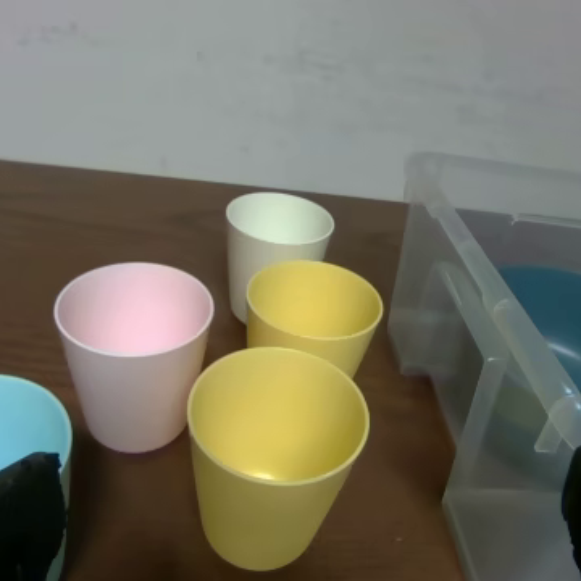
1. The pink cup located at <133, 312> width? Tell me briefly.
The real-world width of the pink cup located at <133, 312> is close to 2.7 inches.
